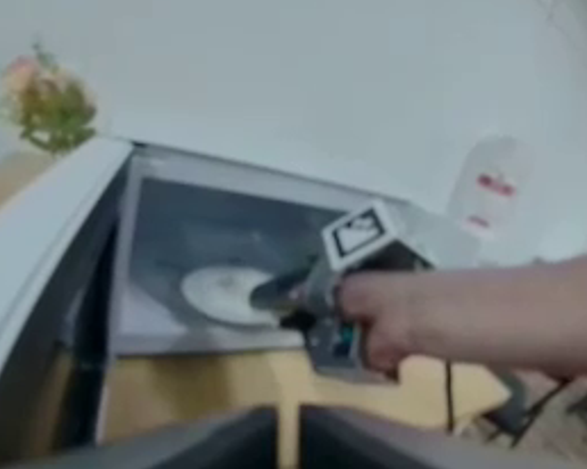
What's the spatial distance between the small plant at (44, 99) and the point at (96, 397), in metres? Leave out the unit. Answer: 0.40
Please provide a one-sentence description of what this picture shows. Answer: A person's hand holds a device bearing a black-and-white marker near a pale round object in a dark, light-framed area, with a yellowish surface below and a plant at the upper left.
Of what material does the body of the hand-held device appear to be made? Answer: It appears to be plastic
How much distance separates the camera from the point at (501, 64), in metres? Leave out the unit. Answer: 1.44
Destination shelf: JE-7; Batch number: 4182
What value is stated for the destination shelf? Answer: JE-7
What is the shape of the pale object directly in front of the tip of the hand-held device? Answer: Round and flat
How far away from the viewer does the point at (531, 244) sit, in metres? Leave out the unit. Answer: 2.13
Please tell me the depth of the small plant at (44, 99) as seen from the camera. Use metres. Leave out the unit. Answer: 0.40
